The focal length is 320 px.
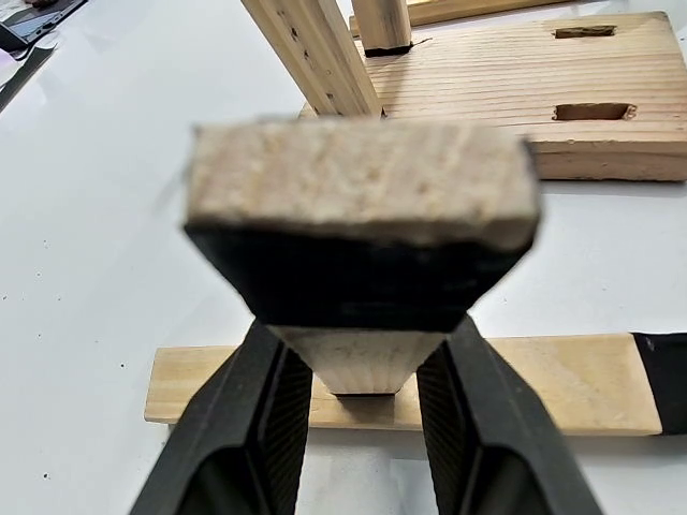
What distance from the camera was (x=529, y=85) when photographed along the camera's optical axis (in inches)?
8.16

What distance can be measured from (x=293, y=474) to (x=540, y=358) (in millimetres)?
106

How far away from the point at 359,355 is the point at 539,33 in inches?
11.28

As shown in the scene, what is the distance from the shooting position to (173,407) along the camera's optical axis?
15.2cm

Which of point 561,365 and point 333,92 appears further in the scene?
point 333,92

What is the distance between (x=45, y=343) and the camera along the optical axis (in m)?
0.22

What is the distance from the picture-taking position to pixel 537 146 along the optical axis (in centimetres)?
18.3

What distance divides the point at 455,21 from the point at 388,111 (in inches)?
6.65

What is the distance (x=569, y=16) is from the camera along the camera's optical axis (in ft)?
0.91

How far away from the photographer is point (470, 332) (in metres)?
0.07

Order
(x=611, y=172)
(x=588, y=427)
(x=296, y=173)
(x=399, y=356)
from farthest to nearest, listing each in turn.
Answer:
(x=611, y=172)
(x=588, y=427)
(x=399, y=356)
(x=296, y=173)

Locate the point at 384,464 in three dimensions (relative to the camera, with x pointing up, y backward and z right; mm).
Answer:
(-73, -128, 13)

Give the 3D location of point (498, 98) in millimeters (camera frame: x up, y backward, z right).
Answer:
(115, -208, 93)

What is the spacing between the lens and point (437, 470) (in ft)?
0.24

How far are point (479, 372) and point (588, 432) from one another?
8.8 cm

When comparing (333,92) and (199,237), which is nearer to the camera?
(199,237)

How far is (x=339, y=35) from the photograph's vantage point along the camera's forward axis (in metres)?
0.17
